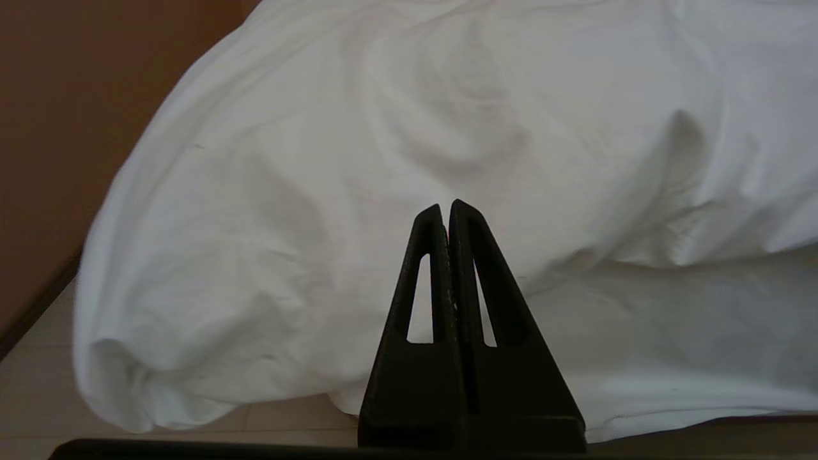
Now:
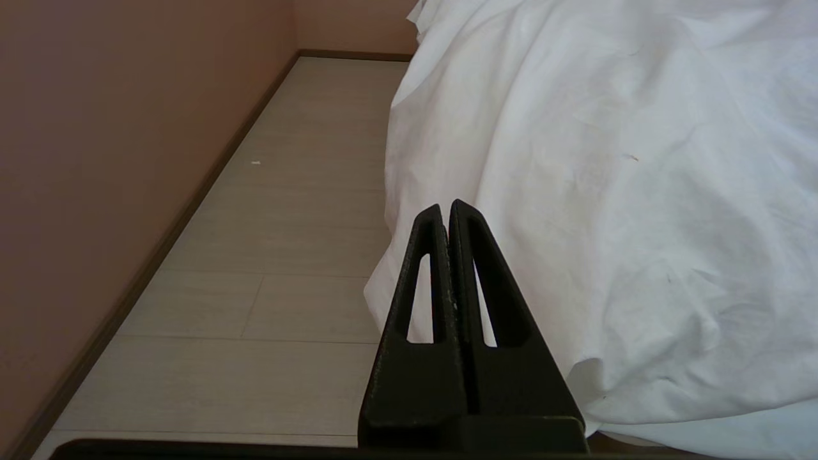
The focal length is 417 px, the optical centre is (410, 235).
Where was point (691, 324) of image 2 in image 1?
[263, 303]
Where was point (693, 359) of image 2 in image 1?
[286, 337]
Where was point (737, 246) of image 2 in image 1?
[304, 224]
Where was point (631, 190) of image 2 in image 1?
[193, 177]
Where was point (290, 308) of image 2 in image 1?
hidden
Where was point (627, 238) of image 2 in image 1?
[179, 224]
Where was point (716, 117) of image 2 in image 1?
[316, 99]
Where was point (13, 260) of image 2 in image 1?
out of view
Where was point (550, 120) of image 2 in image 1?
[186, 114]
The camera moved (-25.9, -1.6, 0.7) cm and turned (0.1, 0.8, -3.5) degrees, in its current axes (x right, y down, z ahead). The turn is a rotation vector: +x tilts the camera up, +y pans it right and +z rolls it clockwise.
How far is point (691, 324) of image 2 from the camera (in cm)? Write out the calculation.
Match in image 1: (263, 303)
Lens distortion: small
Corrected for the turn = (263, 303) rotated by (-0.1, -0.8, 3.5) degrees = (252, 295)
Disparity in x = 252 - 691 = -439 px
Pixels from centre = 252 - 410 = -158 px
Depth = (focal length * move right - pixels from centre * move ahead) / disparity = (417 * (-25.9) - (-158) * 0.7) / (-439) = (-10800.3 - (-110.6)) / (-439) = -10689.7 / (-439) = 24.4 cm
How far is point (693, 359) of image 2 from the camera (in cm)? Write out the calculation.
Match in image 1: (286, 337)
Lens distortion: small
Corrected for the turn = (286, 337) rotated by (-0.1, -0.8, 3.5) degrees = (274, 330)
Disparity in x = 274 - 693 = -419 px
Pixels from centre = 274 - 410 = -136 px
Depth = (focal length * move right - pixels from centre * move ahead) / disparity = (417 * (-25.9) - (-136) * 0.7) / (-419) = (-10800.3 - (-95.2)) / (-419) = -10705.1 / (-419) = 25.5 cm
